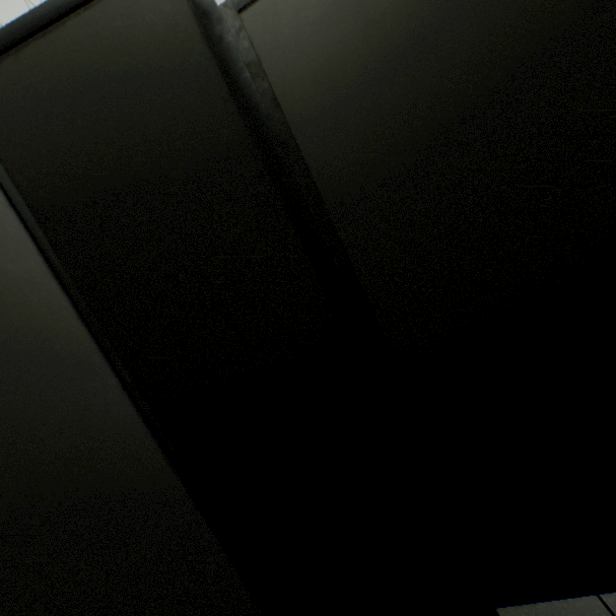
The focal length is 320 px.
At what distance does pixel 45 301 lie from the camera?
0.59 meters

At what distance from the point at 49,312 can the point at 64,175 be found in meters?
0.27

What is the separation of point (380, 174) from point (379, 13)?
31 centimetres

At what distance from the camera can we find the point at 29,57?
587 mm

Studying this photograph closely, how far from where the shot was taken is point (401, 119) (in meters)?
0.69

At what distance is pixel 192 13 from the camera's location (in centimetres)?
56

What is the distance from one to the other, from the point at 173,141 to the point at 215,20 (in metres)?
0.22

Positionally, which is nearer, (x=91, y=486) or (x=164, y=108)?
(x=91, y=486)

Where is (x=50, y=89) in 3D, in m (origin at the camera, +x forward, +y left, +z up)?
(0.60, 0.47, 0.40)

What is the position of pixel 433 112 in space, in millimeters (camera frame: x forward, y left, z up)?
(678, -269, 416)

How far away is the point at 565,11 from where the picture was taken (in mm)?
594

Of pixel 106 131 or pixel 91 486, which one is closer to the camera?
pixel 91 486

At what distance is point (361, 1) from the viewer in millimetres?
648

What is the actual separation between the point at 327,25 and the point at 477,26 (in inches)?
11.8

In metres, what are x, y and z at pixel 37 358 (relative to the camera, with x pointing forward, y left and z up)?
(0.53, 0.43, -0.08)

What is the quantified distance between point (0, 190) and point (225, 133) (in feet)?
1.39

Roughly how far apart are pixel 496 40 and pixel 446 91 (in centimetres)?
12

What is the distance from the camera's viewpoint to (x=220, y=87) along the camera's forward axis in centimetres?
59

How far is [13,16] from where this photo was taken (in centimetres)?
102

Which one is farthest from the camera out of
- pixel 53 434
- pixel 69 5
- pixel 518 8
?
pixel 518 8

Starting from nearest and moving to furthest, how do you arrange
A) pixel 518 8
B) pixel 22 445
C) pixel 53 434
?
pixel 22 445, pixel 53 434, pixel 518 8

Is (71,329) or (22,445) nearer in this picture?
(22,445)

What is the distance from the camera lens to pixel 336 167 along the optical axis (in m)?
0.74
